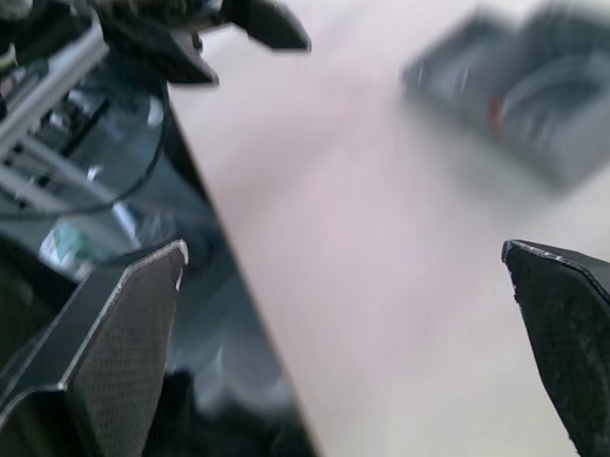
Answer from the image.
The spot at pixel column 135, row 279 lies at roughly 78 mm from the camera.
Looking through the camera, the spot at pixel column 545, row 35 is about 250 mm away.
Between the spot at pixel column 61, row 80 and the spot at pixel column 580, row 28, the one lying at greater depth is the spot at pixel column 61, row 80.
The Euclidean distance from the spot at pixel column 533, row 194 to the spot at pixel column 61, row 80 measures 974 mm.
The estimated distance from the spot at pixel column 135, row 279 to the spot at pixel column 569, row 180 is 216 mm.
